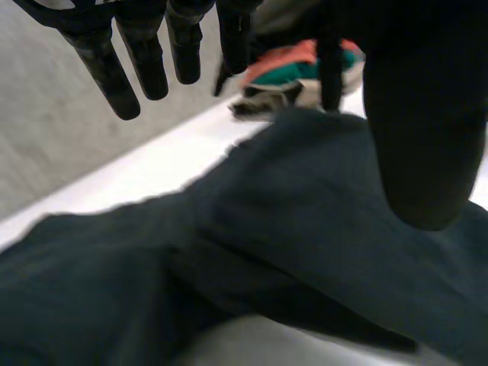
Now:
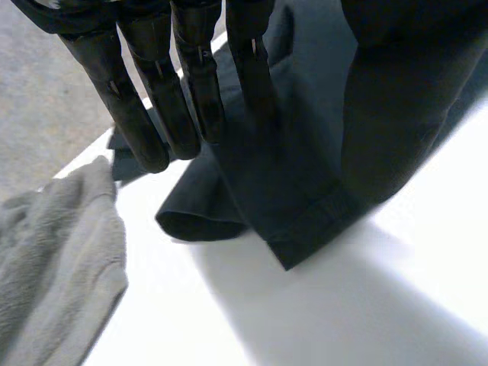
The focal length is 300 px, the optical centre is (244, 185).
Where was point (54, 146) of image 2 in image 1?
out of view
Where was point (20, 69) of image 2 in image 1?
out of view
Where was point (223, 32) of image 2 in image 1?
[104, 172]
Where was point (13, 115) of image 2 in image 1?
out of view
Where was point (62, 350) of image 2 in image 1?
out of view
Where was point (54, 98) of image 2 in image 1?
out of view
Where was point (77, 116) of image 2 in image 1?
out of view
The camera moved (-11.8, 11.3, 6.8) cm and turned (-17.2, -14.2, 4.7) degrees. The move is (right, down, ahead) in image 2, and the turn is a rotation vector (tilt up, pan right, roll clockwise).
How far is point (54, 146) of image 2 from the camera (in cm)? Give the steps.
Same point in image 1: out of view, so can't triangulate
Depth ~ 59.1 cm
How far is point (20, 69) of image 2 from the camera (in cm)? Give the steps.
Same point in image 1: out of view, so can't triangulate
Depth ~ 52.7 cm
